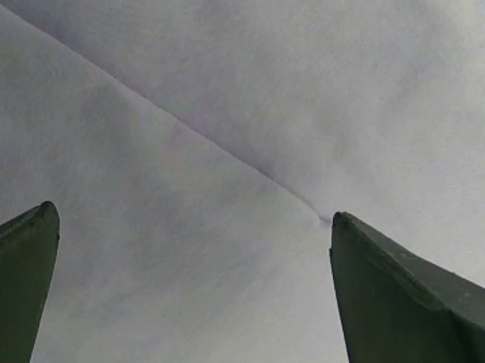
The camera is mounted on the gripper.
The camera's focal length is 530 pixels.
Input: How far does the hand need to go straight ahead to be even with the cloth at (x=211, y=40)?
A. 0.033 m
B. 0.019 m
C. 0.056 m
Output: C
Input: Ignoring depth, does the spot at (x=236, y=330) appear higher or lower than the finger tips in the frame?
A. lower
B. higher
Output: A
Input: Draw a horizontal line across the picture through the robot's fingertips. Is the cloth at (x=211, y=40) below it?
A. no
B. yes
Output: A
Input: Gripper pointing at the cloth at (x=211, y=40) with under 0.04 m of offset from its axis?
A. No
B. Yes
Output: B
